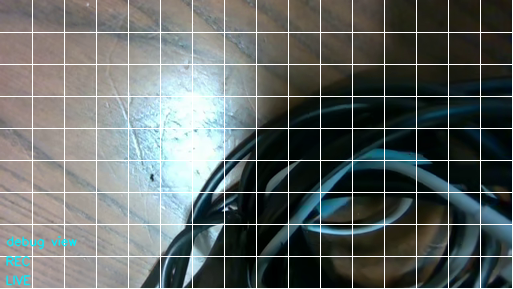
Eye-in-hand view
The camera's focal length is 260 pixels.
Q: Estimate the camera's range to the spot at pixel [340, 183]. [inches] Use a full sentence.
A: The distance from the camera to the spot at pixel [340, 183] is 3.2 in.
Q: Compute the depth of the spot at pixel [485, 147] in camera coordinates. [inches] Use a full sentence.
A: The depth of the spot at pixel [485, 147] is 2.9 in.
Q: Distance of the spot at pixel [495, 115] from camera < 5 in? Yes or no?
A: yes
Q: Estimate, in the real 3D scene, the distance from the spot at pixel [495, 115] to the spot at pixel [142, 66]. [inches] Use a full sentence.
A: The estimated distance from the spot at pixel [142, 66] to the spot at pixel [495, 115] is 4.2 in.
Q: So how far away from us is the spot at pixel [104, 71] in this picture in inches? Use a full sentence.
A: The depth of the spot at pixel [104, 71] is 3.6 in.
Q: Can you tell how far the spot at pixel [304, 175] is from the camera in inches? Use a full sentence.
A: The depth of the spot at pixel [304, 175] is 3.1 in.
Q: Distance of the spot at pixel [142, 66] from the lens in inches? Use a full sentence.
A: The distance from the camera to the spot at pixel [142, 66] comes out to 3.5 in.
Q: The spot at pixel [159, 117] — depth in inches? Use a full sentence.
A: The camera is separated from the spot at pixel [159, 117] by 3.7 in.
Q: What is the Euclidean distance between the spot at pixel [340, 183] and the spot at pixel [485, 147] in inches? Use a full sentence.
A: The spot at pixel [485, 147] lies at a distance from the spot at pixel [340, 183] of about 1.6 in.
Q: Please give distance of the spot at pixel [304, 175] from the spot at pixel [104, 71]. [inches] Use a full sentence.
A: The straight-line distance between the spot at pixel [304, 175] and the spot at pixel [104, 71] is 3.0 in.
